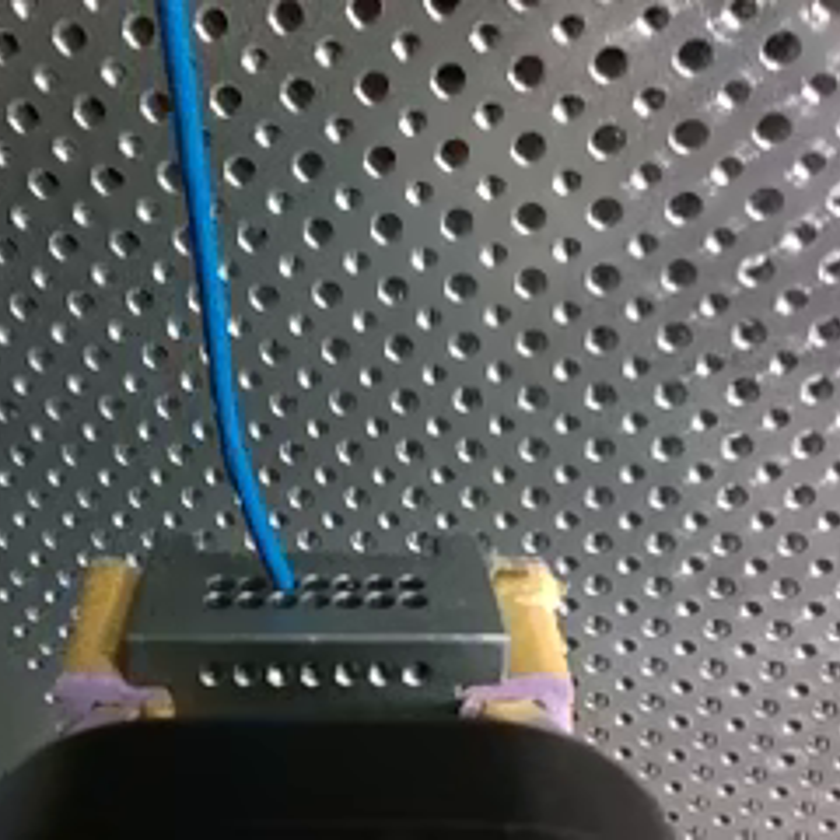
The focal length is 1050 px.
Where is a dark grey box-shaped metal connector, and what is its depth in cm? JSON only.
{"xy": [365, 645], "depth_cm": 11.3}
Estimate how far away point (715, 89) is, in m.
0.267
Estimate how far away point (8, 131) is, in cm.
30.7
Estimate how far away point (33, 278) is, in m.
0.336
